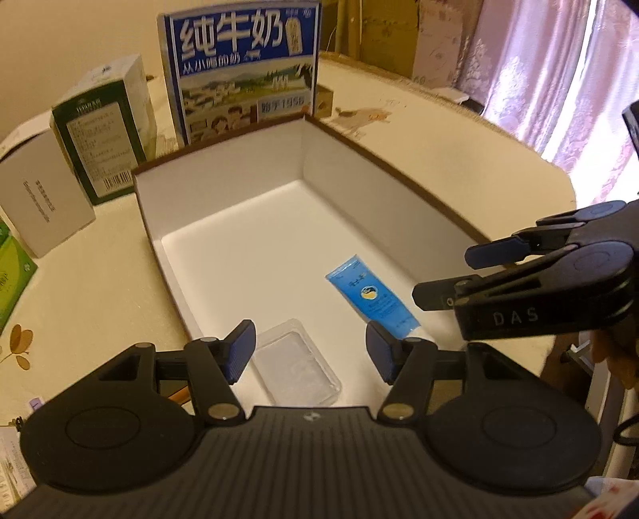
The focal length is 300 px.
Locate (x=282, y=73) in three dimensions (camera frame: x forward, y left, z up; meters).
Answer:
(0.383, 0.042, 0.269)

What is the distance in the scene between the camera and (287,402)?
248 mm

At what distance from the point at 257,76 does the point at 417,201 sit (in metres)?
0.283

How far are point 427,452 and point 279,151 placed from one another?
407 mm

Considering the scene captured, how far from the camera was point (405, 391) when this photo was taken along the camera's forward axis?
6.7 cm

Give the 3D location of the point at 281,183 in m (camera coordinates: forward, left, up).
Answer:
(0.447, 0.045, 0.108)

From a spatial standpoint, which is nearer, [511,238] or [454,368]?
[454,368]

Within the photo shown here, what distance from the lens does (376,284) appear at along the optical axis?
0.330m

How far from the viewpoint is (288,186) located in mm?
451

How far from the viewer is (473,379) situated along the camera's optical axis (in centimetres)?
6.7

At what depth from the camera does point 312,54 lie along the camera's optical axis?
0.380 m

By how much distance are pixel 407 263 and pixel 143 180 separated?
12.87 inches

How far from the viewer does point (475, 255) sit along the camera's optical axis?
0.196 metres

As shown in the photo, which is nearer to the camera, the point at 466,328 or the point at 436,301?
the point at 466,328

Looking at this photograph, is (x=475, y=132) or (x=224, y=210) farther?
(x=475, y=132)

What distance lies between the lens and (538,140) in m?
1.194

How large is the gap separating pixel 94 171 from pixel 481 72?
5.874 ft
